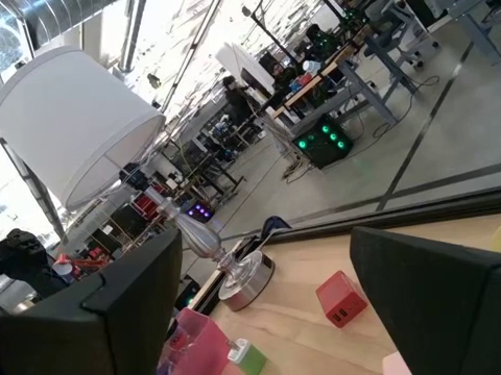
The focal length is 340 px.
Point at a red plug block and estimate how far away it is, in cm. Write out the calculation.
Location: (342, 303)
Opposite edges: (326, 283), (353, 317)
Span in pixels = sqrt((353 - 326)^2 + (317 - 283)^2) = 43 px
Physical span ≈ 5.3 cm
Depth = focal length * physical span / span in pixels = 340 * 5.3 / 43 = 41.9 cm
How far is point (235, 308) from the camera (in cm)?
65.8
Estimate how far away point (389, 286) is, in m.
0.086
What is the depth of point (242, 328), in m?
0.588
